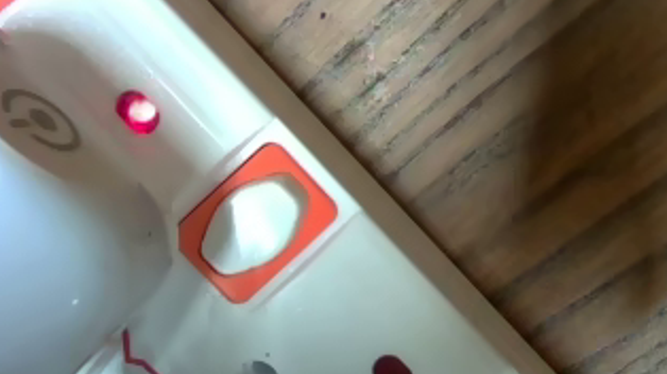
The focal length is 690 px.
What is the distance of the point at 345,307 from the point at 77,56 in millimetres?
53

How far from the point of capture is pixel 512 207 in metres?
0.12

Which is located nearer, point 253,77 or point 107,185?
point 107,185

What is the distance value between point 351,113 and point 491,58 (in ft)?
0.09

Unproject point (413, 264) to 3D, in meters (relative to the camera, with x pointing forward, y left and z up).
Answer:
(0.108, -0.013, -0.012)

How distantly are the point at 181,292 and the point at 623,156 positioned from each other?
76 mm

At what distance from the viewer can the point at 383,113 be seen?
122 millimetres

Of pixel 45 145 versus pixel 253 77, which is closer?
pixel 45 145

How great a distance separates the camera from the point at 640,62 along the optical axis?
4.32 inches

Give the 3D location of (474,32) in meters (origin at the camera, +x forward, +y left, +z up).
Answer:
(0.115, -0.024, 0.026)

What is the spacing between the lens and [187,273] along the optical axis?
0.357 feet

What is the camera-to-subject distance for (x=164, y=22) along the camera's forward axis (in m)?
0.11

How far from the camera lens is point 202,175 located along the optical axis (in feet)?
0.35

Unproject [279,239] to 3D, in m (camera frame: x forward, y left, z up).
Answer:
(0.107, 0.008, -0.008)

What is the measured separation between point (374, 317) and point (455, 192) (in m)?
0.03

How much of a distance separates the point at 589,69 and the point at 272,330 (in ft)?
0.22

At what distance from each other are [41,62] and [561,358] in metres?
0.10

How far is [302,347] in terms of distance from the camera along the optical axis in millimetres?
108

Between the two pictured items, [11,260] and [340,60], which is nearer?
[11,260]

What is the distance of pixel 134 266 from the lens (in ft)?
0.28

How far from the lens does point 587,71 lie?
0.11 meters
